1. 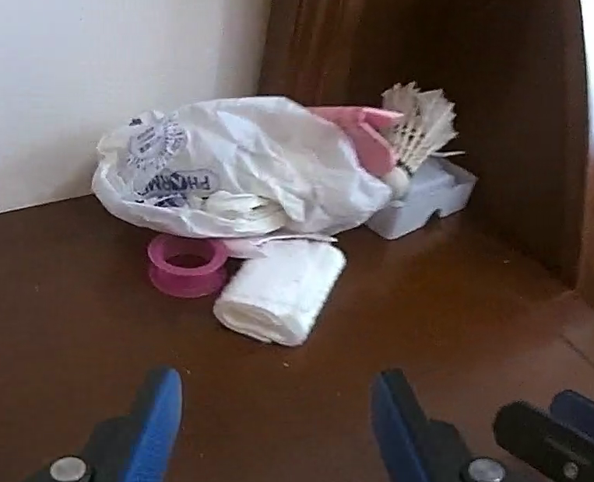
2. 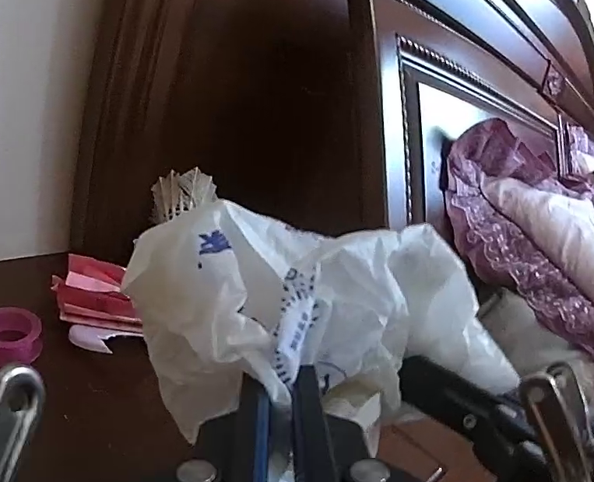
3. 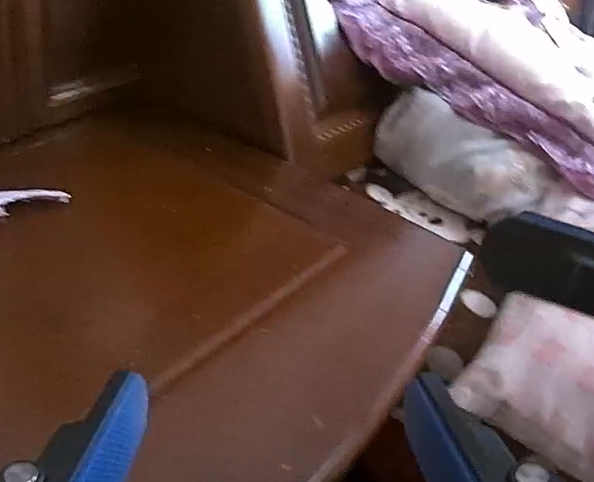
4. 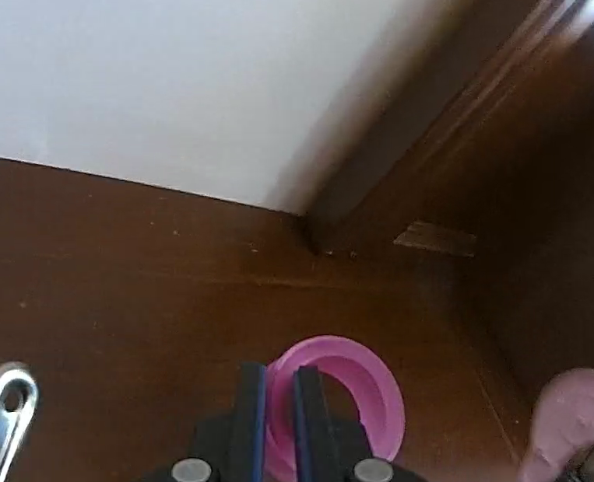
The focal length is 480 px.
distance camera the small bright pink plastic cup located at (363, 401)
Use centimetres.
Roughly 14.1 centimeters.
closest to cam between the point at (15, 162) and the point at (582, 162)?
Should be the point at (15, 162).
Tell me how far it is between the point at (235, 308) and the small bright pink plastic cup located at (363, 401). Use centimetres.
Approximately 10.4 centimeters.
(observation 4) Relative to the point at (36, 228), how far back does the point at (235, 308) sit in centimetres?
Something like 4.0 centimeters.
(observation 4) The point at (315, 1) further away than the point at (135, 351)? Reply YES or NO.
YES
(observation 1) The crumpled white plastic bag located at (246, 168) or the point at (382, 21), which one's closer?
The crumpled white plastic bag located at (246, 168) is in front.
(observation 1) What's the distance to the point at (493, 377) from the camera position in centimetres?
Looks like 24.5 centimeters.
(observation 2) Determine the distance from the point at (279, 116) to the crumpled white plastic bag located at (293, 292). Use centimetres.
The distance is about 36.1 centimeters.
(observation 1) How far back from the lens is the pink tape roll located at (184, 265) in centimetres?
That's 27.3 centimeters.
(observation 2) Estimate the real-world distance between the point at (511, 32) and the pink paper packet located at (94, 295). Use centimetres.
approx 81.3 centimeters
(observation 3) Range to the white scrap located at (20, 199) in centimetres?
About 29.8 centimeters from the camera.
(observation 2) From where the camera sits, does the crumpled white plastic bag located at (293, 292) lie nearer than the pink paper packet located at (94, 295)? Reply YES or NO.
YES
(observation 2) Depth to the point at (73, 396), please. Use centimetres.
Somewhere near 24.6 centimeters.
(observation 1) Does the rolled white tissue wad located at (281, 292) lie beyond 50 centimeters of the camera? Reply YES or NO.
NO
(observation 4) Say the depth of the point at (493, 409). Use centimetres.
I'd say 30.1 centimeters.
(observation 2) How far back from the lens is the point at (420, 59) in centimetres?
The point at (420, 59) sits about 42.6 centimeters away.
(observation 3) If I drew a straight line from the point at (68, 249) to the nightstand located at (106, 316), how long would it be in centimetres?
Around 6.5 centimeters.
